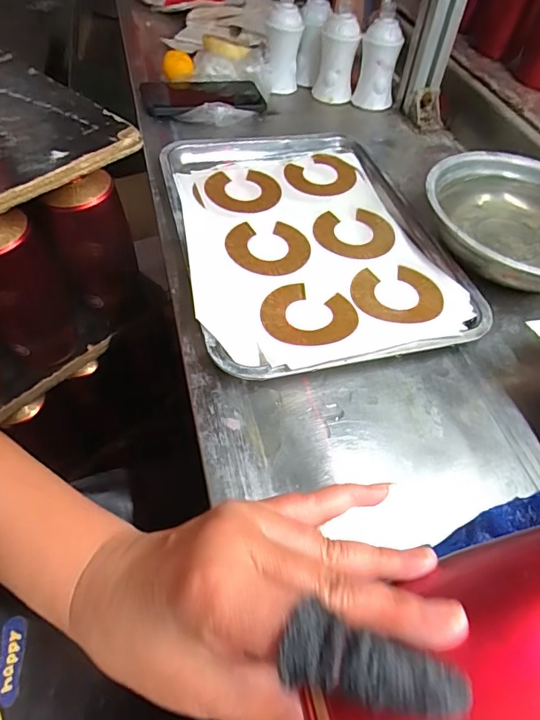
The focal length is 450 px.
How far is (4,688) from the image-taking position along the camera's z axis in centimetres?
21.1

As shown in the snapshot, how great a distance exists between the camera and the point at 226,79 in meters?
0.663

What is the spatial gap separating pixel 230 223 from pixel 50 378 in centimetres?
26.6

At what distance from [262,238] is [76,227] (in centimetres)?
18.7

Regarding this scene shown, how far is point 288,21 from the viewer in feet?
2.111

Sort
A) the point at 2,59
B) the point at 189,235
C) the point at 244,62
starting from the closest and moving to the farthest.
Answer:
the point at 189,235, the point at 2,59, the point at 244,62

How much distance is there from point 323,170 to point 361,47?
24.6 cm

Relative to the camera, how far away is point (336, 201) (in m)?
0.516

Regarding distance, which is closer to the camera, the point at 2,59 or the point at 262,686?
the point at 262,686

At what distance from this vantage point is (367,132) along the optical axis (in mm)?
666

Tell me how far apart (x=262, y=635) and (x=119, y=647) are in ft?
0.218

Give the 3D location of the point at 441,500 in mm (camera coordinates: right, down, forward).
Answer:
(120, 98, 317)

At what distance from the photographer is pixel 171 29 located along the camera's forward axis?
2.741 ft

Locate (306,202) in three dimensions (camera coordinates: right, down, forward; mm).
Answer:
(41, -177, 512)

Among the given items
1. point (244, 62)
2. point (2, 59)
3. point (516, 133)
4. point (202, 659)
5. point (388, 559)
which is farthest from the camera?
point (244, 62)

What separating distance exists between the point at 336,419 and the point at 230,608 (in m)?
0.209

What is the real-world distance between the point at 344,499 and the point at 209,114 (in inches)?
21.46

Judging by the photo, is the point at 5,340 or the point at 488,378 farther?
the point at 5,340

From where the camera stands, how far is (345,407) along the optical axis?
0.358m

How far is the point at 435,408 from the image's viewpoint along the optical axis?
0.367 meters

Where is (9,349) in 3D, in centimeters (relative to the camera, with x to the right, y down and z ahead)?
(-28.0, -1.2, 48.8)

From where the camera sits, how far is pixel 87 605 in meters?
0.190

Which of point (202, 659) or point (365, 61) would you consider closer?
point (202, 659)
